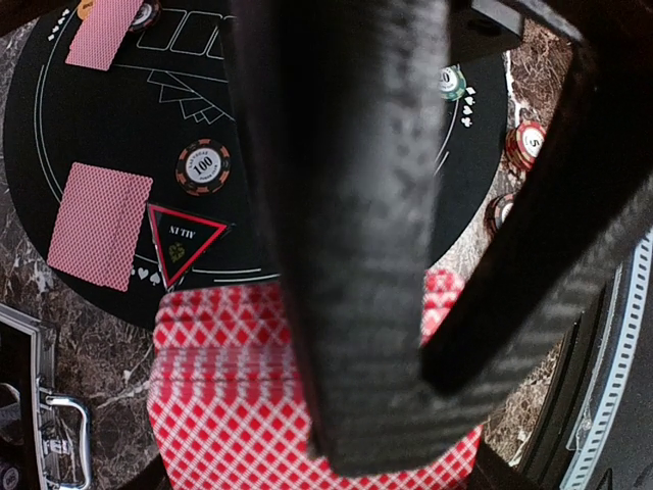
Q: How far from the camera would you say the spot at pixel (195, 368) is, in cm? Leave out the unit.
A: 5.6
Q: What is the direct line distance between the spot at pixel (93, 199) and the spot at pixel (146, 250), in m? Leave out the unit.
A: 0.065
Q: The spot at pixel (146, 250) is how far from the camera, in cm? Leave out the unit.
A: 23.8
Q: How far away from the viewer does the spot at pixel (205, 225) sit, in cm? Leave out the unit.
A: 23.2
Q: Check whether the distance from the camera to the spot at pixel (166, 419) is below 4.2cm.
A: no
